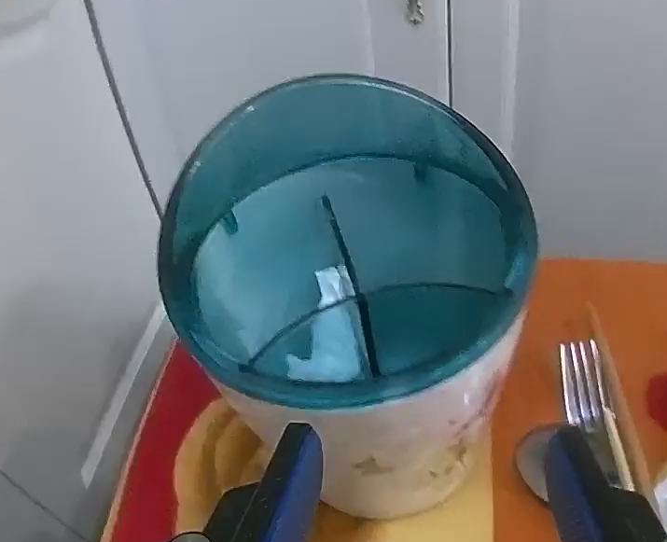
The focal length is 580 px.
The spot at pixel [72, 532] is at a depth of 660 mm.
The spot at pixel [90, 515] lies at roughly 704 mm from the camera.
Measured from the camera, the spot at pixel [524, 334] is 288 mm away.
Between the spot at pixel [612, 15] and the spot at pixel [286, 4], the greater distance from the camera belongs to the spot at pixel [286, 4].
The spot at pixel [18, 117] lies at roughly 565 mm from the camera.
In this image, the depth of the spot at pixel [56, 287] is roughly 659 mm.
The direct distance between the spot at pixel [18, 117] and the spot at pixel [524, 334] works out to 577 mm.
